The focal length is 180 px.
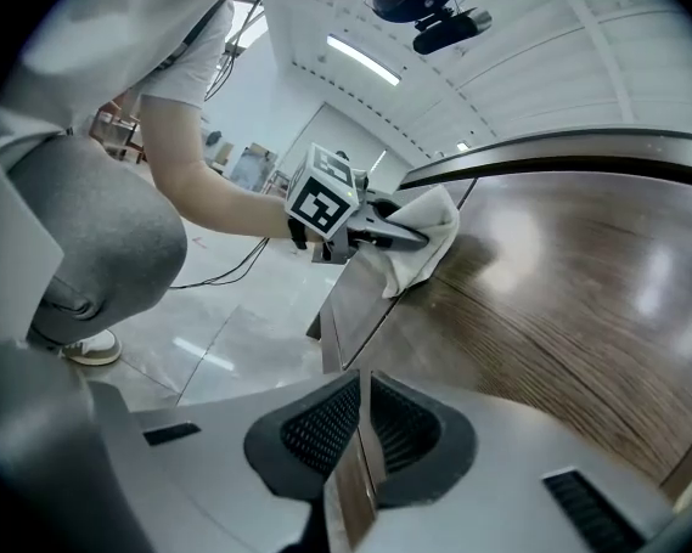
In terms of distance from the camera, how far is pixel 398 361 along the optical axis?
0.250 metres

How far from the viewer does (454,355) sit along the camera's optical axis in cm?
17.3

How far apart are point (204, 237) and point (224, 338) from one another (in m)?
0.814

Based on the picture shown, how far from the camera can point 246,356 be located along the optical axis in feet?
1.678

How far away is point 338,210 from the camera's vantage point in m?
0.197

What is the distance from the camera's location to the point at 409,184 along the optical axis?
559 mm

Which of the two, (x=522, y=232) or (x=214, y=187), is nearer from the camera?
(x=522, y=232)

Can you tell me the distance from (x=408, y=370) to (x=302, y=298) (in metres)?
0.900

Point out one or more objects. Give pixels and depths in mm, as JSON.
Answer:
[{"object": "door panel", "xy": [352, 331], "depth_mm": 429}]

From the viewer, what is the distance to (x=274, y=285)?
102.3 cm

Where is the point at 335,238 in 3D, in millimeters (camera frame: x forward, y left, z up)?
(233, 14, 48)

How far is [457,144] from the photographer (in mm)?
2798

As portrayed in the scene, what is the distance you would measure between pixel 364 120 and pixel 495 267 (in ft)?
16.281

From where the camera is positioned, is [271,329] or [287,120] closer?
[271,329]

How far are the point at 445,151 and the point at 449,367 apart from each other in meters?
4.716

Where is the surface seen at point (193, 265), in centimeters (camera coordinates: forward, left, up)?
(72.5, 70.0, 4.9)

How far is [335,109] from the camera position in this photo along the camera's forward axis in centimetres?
348.7
